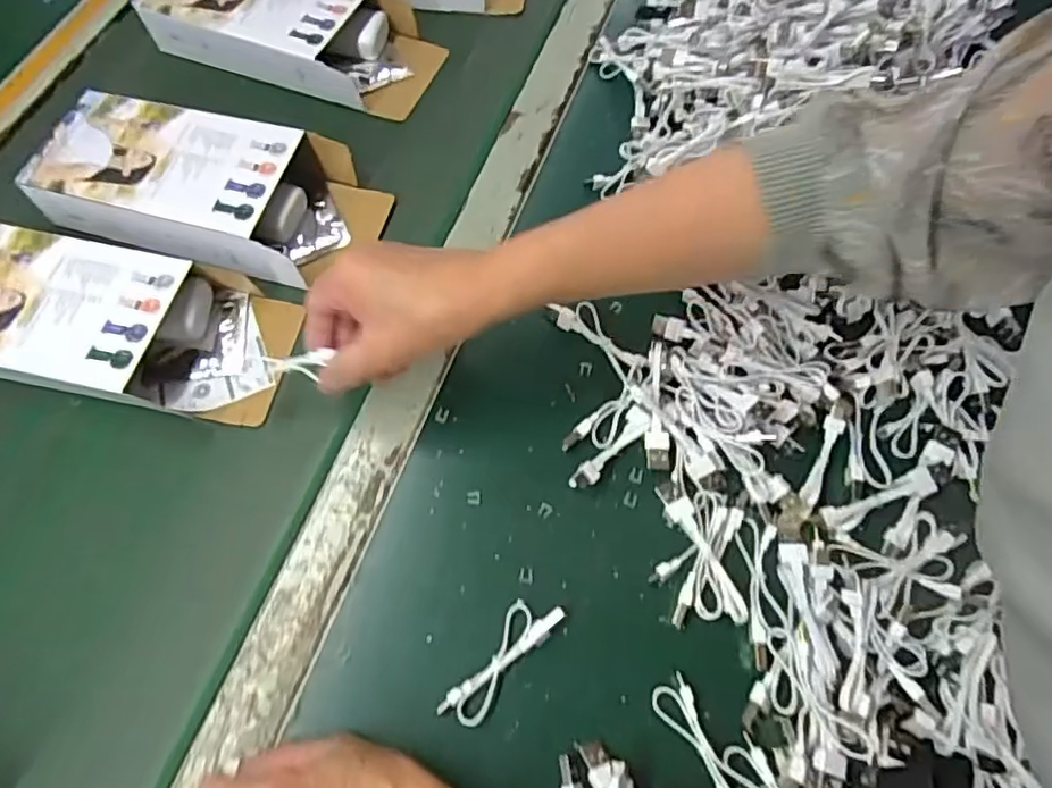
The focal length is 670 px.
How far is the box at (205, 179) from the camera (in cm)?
50.2
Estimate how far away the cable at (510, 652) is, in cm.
35.4
